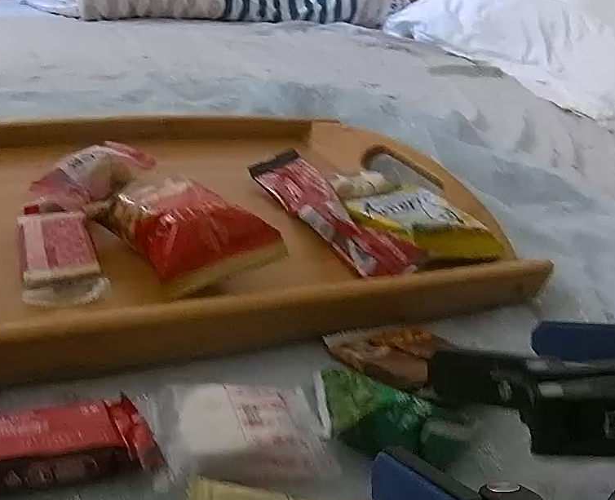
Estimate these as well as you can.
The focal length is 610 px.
- the spot at pixel (237, 126) distance from viewpoint: 470 mm
- depth of the spot at pixel (405, 43): 1327 mm
- depth to the spot at pixel (581, 174): 649 mm
- the spot at pixel (373, 47) camera depth: 1214 mm
- lens-to-spot at pixel (283, 298) distance: 246 mm
- the spot at pixel (237, 126)–the spot at pixel (283, 298) distance: 256 mm
- the spot at pixel (581, 174) / the spot at pixel (373, 47) distance: 674 mm
